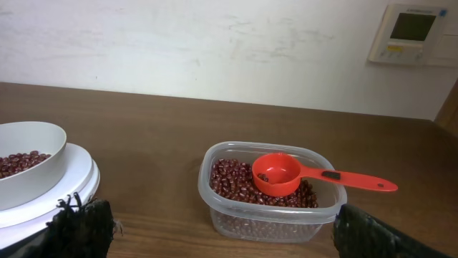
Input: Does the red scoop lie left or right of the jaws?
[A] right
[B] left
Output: [A] right
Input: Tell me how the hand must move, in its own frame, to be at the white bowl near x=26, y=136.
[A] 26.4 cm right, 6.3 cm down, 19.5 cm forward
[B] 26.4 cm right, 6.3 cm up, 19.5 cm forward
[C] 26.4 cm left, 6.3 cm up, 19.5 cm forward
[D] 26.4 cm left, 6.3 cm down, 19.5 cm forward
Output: [D] 26.4 cm left, 6.3 cm down, 19.5 cm forward
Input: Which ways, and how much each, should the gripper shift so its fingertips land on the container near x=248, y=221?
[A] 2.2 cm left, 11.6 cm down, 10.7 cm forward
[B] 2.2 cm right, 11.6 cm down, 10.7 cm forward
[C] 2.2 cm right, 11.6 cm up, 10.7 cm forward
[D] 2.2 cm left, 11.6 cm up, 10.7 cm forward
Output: [B] 2.2 cm right, 11.6 cm down, 10.7 cm forward
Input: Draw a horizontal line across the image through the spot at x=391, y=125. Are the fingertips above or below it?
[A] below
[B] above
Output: [A] below
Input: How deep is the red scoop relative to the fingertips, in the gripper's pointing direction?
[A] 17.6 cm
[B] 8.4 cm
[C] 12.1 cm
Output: [A] 17.6 cm
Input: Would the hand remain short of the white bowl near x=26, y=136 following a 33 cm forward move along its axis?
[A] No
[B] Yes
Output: [A] No
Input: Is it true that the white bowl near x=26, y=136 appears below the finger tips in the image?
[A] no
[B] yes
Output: [A] no
